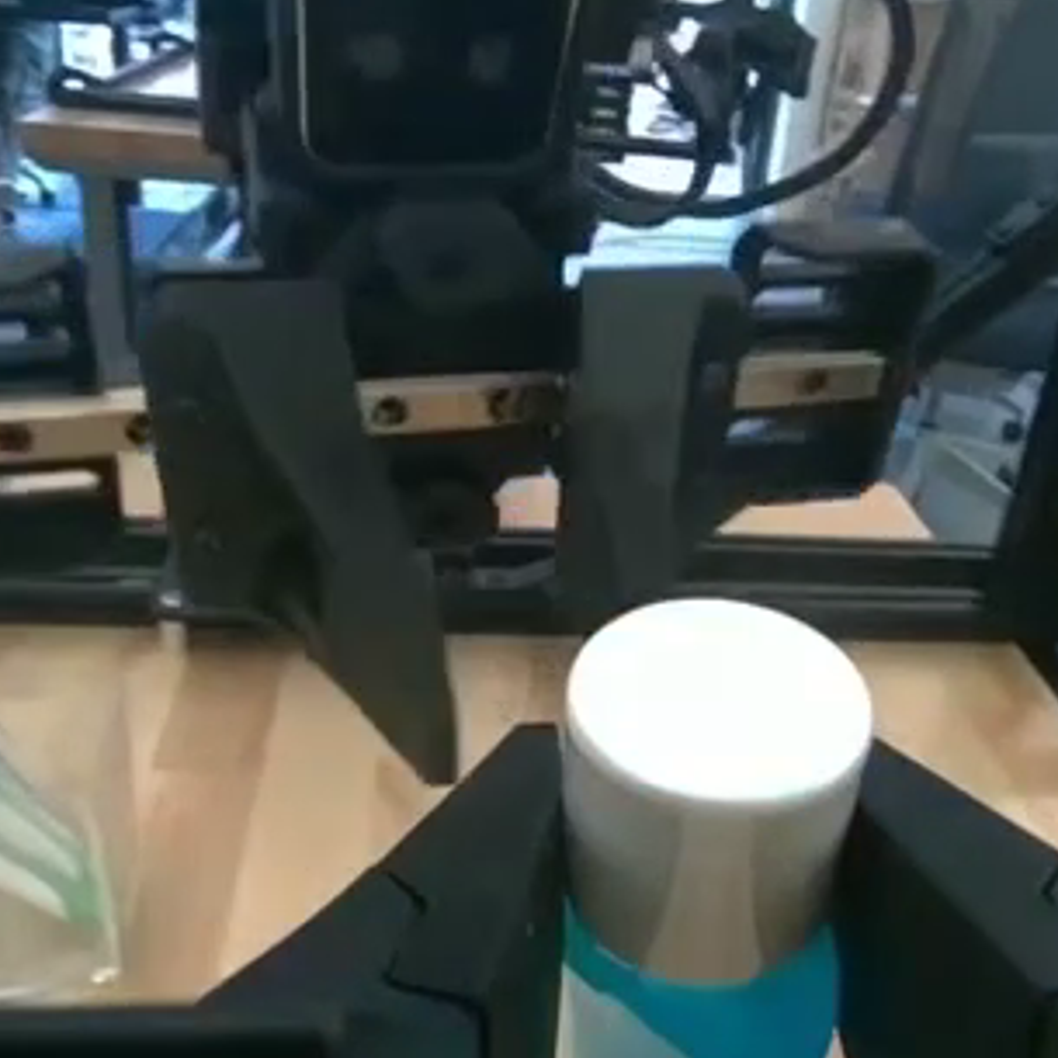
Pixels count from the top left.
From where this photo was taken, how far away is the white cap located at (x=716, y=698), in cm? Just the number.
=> 8.2
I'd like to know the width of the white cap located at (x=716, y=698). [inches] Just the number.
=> 0.8
